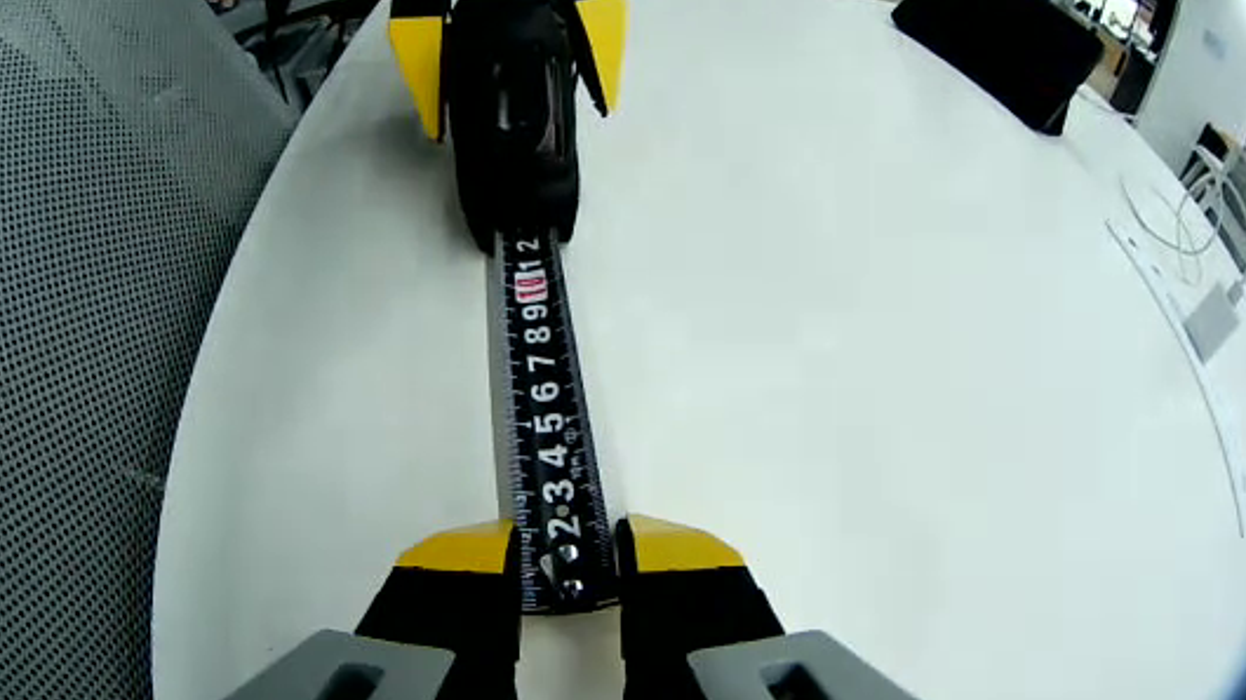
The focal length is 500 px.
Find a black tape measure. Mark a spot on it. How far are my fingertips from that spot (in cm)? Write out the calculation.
Where the fingertips would meet: at (569, 515), depth ≈ 12.5 cm
Black tape measure: at (553, 468), depth ≈ 12.7 cm
Forward = object depth − fingertip depth = 12.7 − 12.5 = 0.2 cm
Right of the fingertips ≈ -0.4 cm
Down from the fingertips ≈ -1.4 cm
Straight-line distance = √(forward² + right² + down²) = √(0.2² + (-0.4)² + (-1.4)²) = 1.5 cm
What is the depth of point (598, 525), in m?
0.12
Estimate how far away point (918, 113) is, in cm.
27.4
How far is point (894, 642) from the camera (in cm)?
9.1
